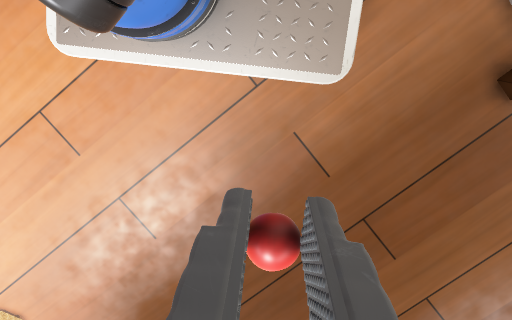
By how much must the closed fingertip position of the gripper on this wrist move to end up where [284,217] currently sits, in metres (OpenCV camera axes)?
(0.004, 0.000, 0.001)

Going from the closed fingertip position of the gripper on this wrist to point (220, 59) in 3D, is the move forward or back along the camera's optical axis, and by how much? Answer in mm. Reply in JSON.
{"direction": "forward", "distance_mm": 618}

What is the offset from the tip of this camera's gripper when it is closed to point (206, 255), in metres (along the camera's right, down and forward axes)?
(-0.023, 0.002, -0.069)

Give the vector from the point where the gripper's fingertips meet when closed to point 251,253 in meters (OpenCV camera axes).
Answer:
(-0.011, 0.015, -0.002)

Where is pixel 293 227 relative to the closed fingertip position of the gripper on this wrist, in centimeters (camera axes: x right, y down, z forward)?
(0.7, 0.4, -0.1)

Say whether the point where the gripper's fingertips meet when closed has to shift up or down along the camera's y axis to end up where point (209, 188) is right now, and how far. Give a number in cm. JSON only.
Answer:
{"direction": "down", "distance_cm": 4.5}

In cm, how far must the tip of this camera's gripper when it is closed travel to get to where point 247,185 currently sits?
95.9

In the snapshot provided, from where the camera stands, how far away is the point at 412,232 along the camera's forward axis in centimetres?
118.2

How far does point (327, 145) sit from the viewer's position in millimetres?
1132

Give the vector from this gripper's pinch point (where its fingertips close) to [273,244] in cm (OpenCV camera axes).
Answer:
(-0.2, 1.0, -0.8)

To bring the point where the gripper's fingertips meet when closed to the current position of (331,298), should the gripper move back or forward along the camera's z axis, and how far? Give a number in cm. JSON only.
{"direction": "back", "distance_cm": 8.3}

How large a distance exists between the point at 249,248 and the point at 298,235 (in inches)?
0.87

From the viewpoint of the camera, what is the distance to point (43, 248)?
122.5cm

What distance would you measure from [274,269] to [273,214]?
0.024m

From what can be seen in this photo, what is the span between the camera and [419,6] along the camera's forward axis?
3.430 feet

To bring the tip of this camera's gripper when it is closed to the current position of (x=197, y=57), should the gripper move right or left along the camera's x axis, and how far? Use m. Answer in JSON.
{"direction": "left", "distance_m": 0.111}

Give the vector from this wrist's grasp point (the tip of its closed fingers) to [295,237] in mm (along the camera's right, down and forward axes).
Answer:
(8, 8, -3)

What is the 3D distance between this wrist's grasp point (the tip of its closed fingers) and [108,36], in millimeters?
710

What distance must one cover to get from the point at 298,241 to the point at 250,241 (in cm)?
2.1

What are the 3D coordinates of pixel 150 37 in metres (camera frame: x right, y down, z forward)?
(-0.147, -0.171, 0.660)
